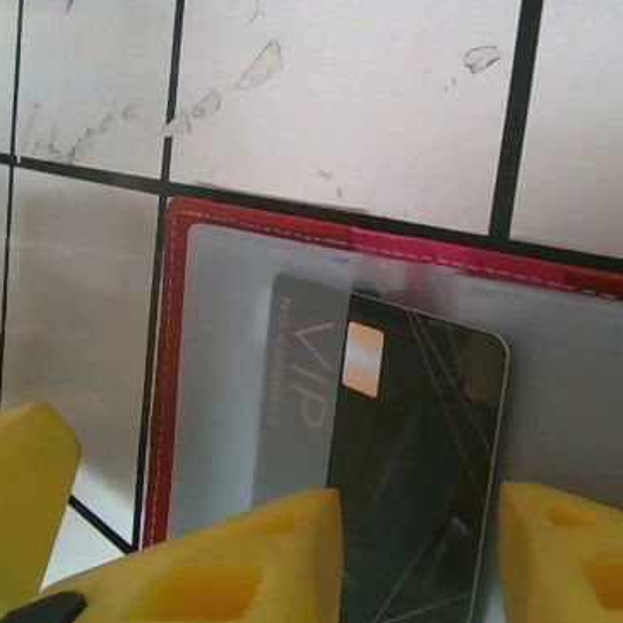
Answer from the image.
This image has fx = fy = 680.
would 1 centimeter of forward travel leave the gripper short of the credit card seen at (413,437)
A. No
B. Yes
B.
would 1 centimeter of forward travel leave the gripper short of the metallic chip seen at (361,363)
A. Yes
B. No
A.
